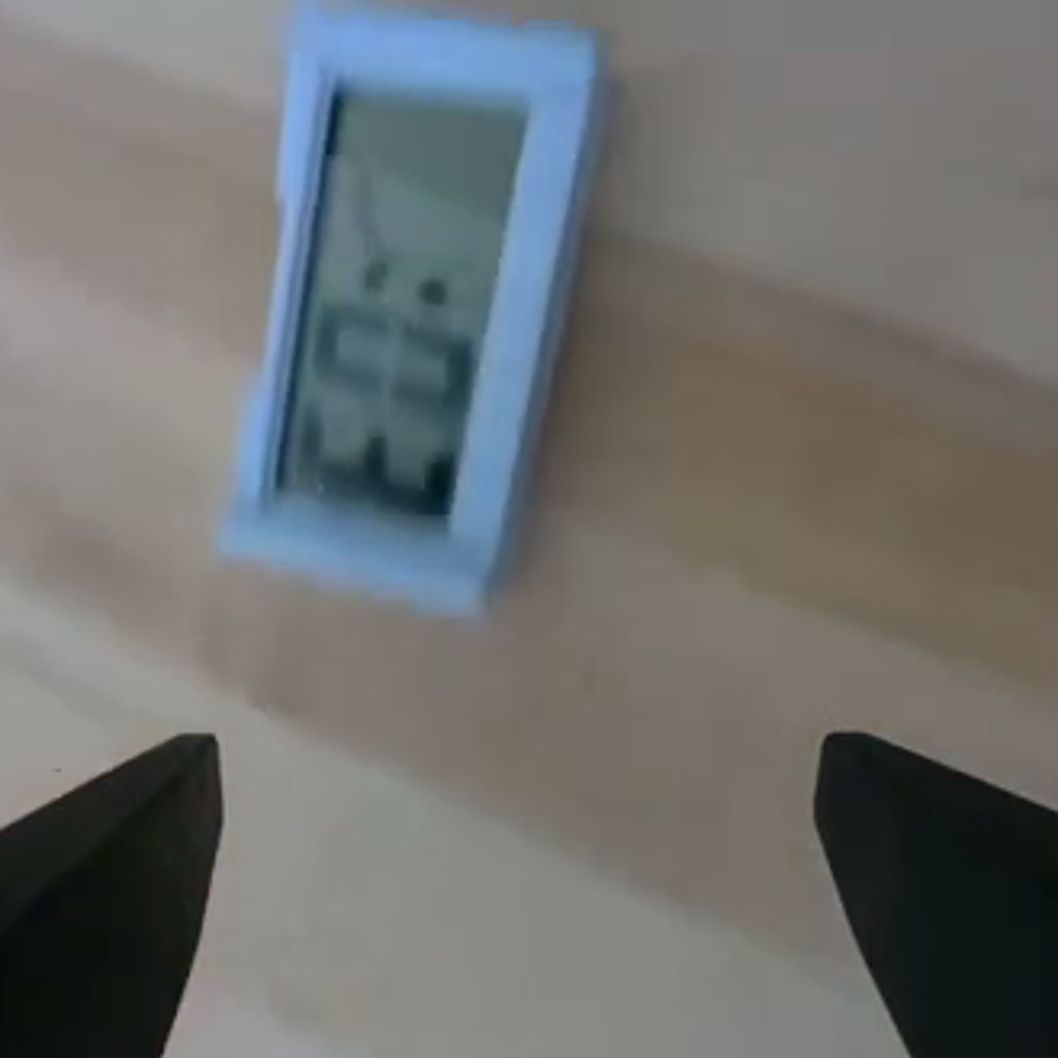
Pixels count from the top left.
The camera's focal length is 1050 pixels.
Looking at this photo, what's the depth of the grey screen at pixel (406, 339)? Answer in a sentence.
The camera sees the grey screen at pixel (406, 339) at a depth of 112mm.
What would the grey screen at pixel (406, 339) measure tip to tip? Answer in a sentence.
The physical length of the grey screen at pixel (406, 339) comes to roughly 42mm.
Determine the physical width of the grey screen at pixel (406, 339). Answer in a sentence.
The real width of the grey screen at pixel (406, 339) is roughly 20mm.
